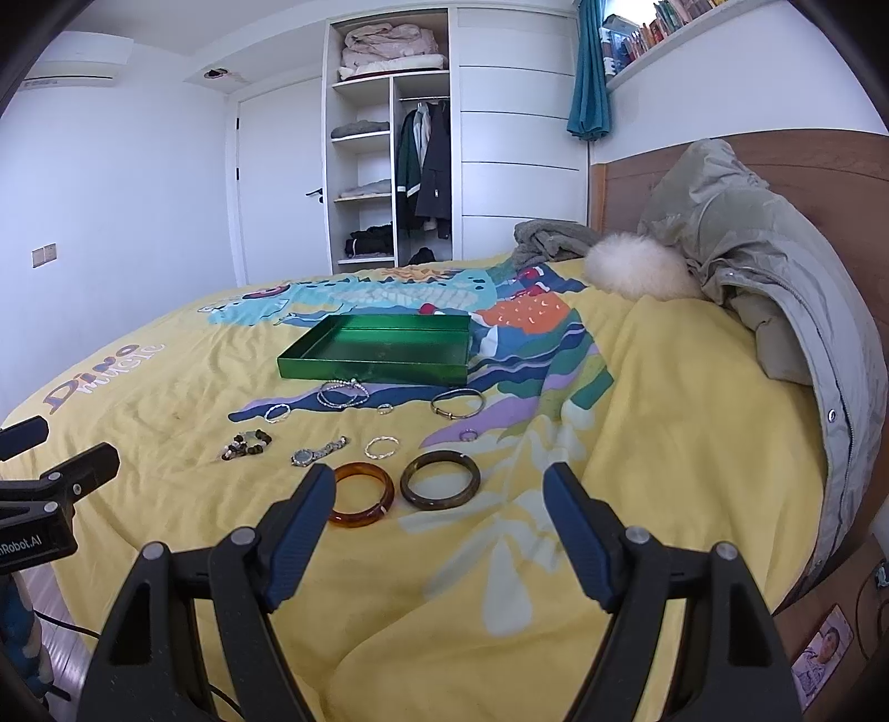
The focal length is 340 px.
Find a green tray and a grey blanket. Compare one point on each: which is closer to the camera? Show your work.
Green tray: at (387, 347), depth ≈ 61.2 cm
Grey blanket: at (542, 239), depth ≈ 95.4 cm
Compare the depths: 61.2 < 95.4
Closer to the camera: green tray
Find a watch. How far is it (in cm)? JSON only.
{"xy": [298, 460], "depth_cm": 35.1}
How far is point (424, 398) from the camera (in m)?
0.463
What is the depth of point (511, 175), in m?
1.537
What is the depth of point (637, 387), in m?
0.296
